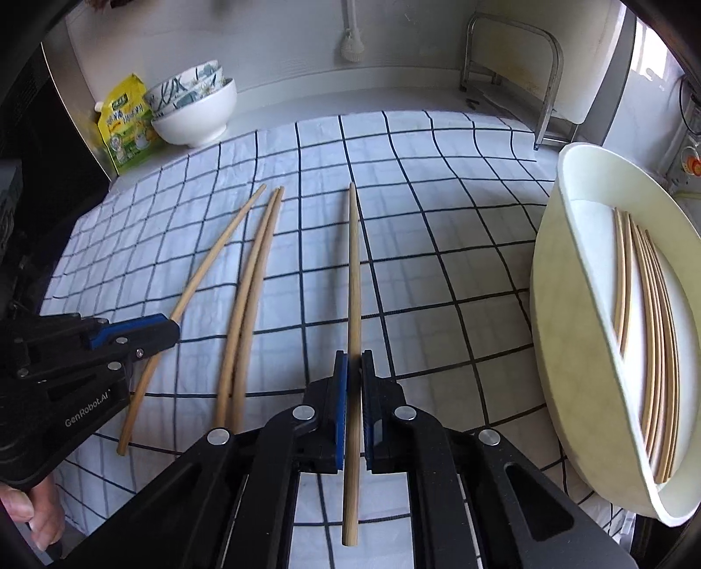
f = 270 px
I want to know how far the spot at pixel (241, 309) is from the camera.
16.3 centimeters
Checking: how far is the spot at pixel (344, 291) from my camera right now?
16.9 centimeters
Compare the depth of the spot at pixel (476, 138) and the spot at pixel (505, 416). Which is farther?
the spot at pixel (476, 138)
